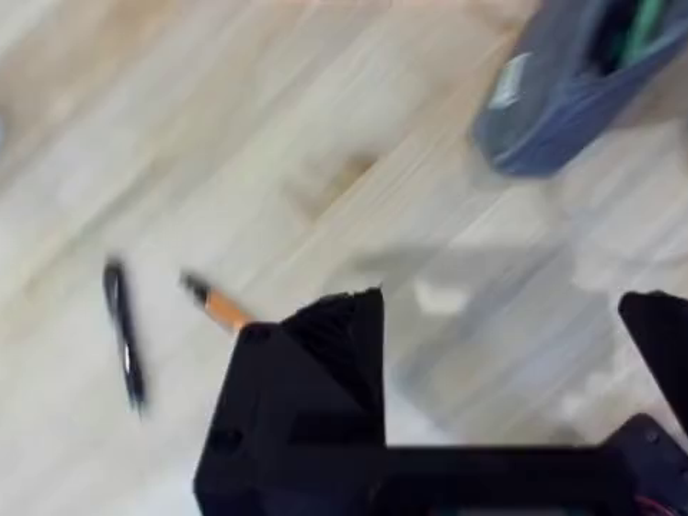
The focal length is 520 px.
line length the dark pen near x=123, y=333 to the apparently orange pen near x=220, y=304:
9cm
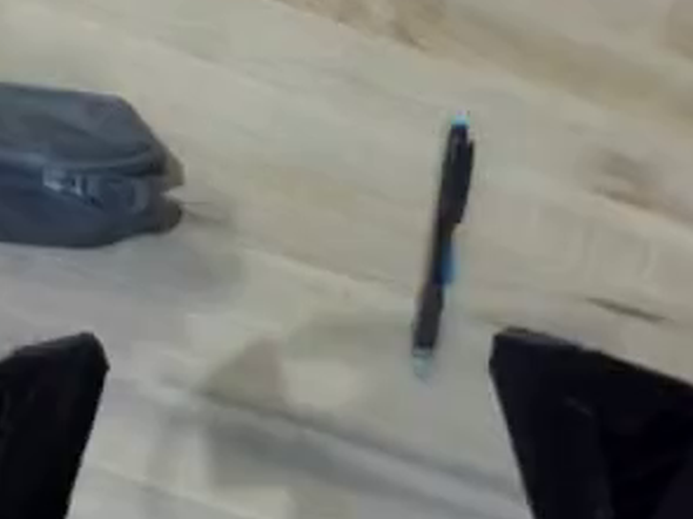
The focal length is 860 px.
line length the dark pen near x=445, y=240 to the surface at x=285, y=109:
12cm
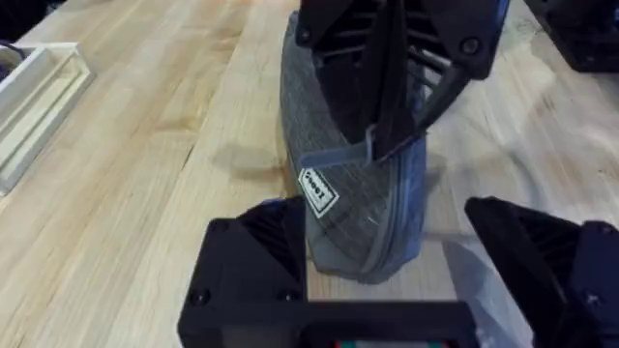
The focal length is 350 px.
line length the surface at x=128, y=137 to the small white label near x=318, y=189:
22cm
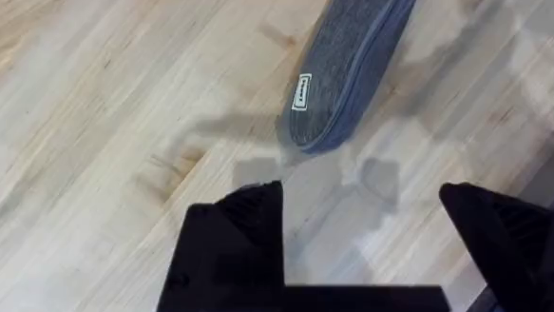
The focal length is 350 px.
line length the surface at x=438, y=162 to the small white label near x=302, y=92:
19cm
